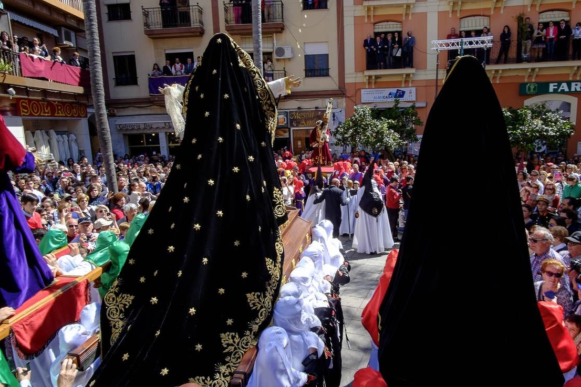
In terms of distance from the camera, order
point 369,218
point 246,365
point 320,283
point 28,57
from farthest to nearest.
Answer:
point 28,57, point 369,218, point 320,283, point 246,365

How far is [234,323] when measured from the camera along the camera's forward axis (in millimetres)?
2601

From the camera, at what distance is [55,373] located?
3649 mm

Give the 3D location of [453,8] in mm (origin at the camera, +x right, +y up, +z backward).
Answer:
(8296, 9431, -20431)

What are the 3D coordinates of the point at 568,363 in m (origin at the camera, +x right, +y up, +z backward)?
(1.79, -1.09, -2.49)

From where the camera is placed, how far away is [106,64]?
23835 millimetres

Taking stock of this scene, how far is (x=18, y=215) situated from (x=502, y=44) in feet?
71.7

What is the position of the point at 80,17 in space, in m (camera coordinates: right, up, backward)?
(-10.30, 8.69, -20.93)

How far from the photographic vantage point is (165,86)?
4.01 m

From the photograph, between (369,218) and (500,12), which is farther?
(500,12)

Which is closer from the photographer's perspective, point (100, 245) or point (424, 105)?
point (100, 245)

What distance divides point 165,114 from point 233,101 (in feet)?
71.4

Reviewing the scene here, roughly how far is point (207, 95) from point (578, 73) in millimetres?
22711

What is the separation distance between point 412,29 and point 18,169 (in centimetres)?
2140

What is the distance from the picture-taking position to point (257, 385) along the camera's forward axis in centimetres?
273

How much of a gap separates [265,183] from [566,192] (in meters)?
8.46

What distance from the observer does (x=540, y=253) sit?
4273 mm

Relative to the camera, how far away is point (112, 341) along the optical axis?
261cm

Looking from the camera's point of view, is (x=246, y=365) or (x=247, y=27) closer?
(x=246, y=365)

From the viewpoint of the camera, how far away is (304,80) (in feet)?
74.2

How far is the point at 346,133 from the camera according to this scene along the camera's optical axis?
1838cm

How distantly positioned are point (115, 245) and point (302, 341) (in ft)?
6.47

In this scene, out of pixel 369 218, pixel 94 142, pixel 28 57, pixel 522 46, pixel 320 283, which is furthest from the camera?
pixel 94 142
